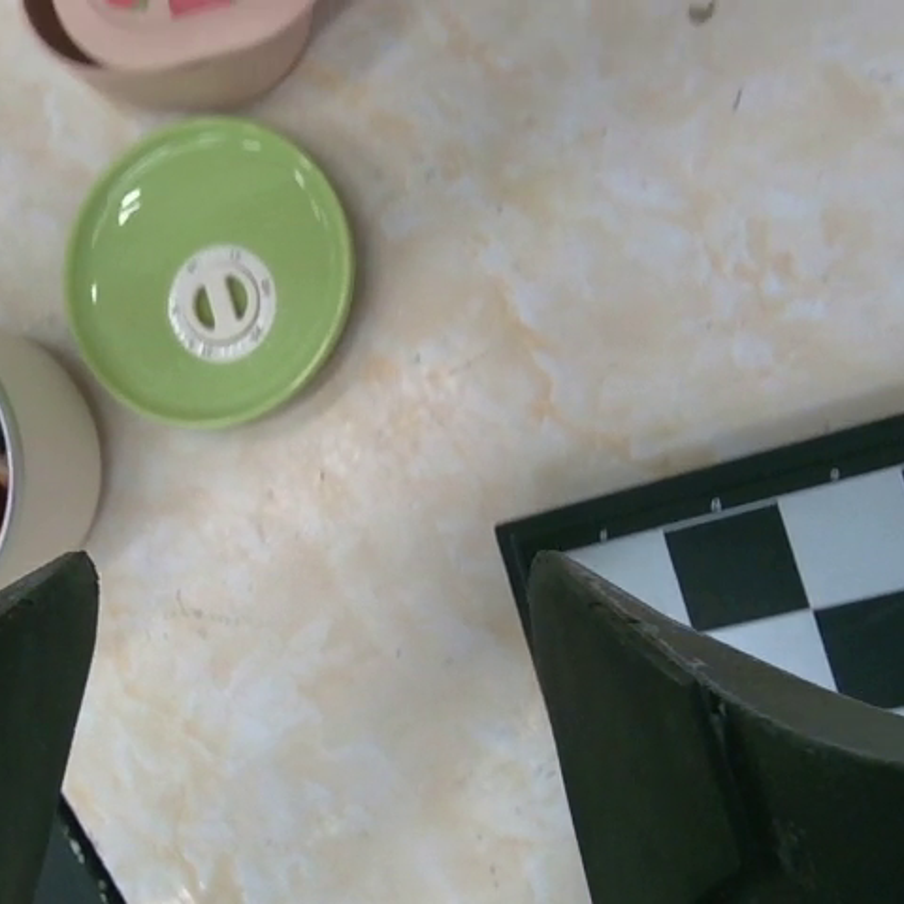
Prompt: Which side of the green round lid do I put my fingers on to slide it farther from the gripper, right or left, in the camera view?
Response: right

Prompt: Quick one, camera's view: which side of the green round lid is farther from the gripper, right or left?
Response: left

